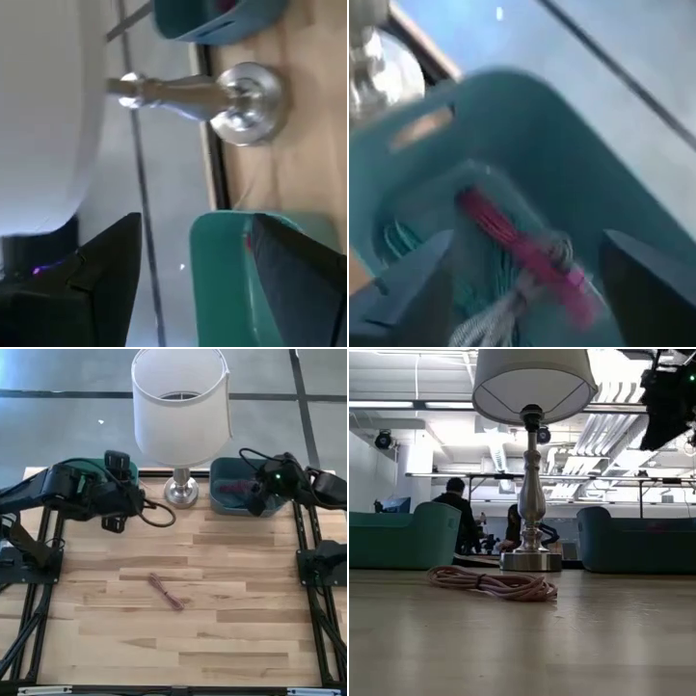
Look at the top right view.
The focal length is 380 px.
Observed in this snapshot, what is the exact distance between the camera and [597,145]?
0.293m

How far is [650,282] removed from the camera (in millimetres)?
79

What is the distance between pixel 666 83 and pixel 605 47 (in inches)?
13.97

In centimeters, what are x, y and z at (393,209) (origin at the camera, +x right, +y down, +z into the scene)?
(-11.4, 3.2, 32.7)

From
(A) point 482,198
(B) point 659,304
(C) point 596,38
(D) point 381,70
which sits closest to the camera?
(B) point 659,304

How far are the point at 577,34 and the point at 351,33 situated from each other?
1.778 m

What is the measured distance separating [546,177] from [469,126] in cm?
8.5

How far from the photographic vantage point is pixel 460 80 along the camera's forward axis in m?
0.268

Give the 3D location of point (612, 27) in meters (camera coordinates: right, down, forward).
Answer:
(0.467, -0.761, 2.006)

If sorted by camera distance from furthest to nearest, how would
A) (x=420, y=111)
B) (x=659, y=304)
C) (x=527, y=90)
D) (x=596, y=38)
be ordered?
(x=596, y=38)
(x=527, y=90)
(x=420, y=111)
(x=659, y=304)

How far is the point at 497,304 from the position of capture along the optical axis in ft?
1.038

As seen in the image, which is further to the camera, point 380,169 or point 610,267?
point 380,169

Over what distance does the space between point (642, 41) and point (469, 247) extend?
1.981 meters

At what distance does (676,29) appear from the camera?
217.9 centimetres

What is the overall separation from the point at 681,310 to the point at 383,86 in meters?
0.326

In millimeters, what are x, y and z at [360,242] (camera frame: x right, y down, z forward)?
(-126, 54, 285)

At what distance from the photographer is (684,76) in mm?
2013

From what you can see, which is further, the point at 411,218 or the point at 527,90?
the point at 411,218

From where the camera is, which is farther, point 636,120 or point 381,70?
point 636,120

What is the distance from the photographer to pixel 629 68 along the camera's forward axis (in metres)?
1.906

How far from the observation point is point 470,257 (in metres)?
0.336

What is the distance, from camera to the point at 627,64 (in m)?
1.912
